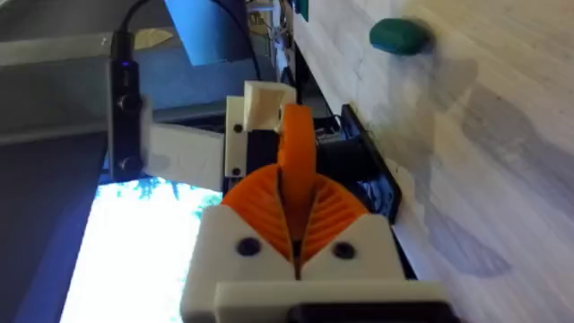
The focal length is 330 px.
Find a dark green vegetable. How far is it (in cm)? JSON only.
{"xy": [399, 36], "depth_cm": 29.6}
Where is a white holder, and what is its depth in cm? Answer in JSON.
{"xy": [262, 103], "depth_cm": 27.5}
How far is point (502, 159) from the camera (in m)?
0.234
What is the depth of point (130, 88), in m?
0.345
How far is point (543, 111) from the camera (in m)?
0.196
